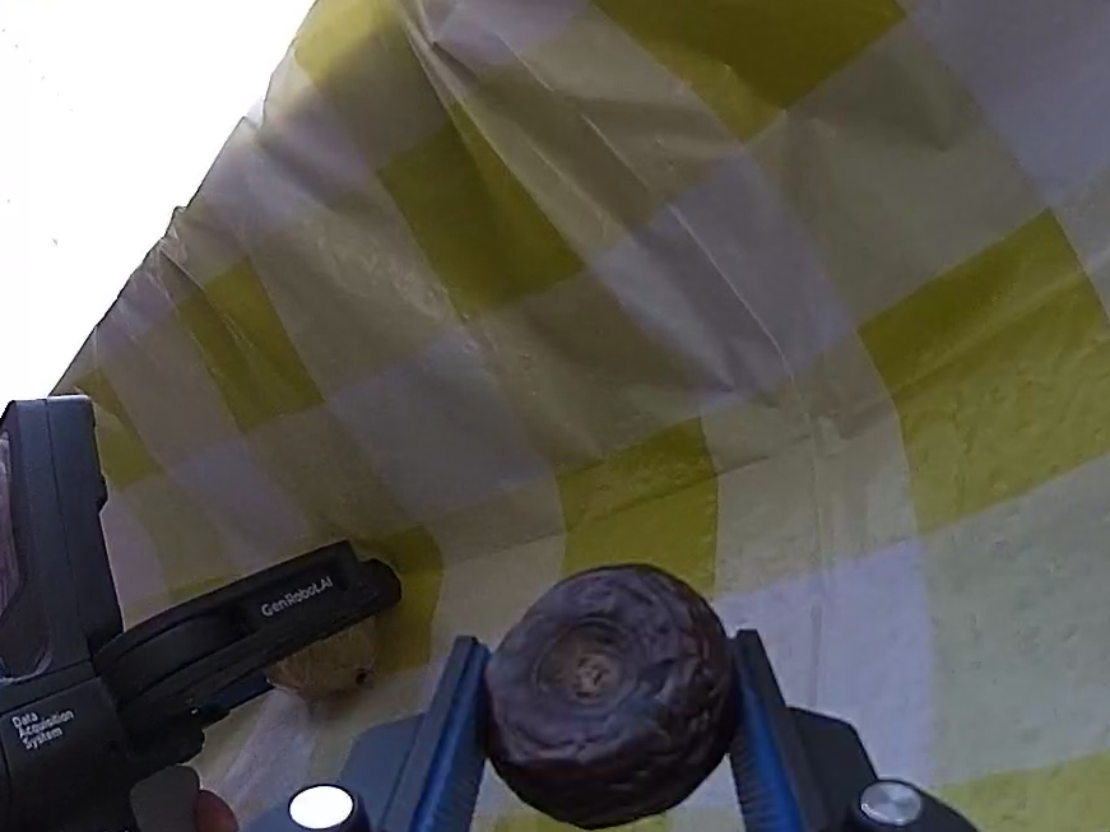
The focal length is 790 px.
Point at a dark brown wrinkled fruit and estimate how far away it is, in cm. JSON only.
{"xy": [607, 697], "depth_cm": 10.3}
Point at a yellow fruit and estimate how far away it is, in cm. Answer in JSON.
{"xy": [331, 673], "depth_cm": 27.8}
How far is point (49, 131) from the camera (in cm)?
27.5
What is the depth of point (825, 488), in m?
0.191
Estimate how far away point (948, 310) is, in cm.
16.9
